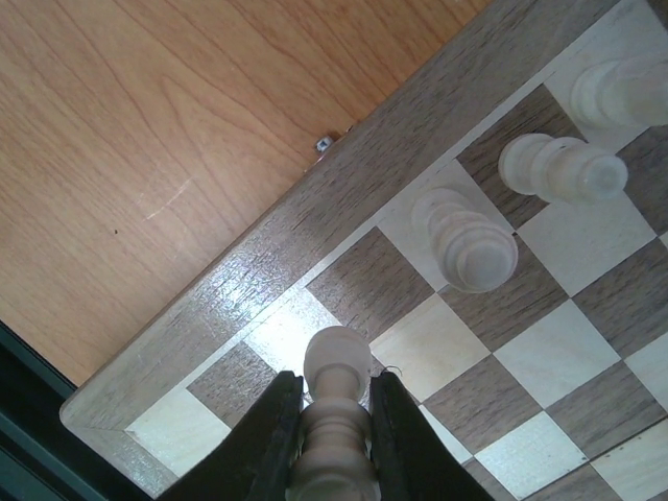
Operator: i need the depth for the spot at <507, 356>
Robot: Roughly 137 mm.
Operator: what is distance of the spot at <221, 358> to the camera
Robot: Roughly 145 mm.
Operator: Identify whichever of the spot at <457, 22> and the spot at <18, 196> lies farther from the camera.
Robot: The spot at <18, 196>.
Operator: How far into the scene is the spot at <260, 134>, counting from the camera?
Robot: Roughly 145 mm.
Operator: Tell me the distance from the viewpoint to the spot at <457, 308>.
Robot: Roughly 134 mm.
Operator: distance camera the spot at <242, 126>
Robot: Roughly 145 mm.
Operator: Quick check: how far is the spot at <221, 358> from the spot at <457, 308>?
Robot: Roughly 83 mm.
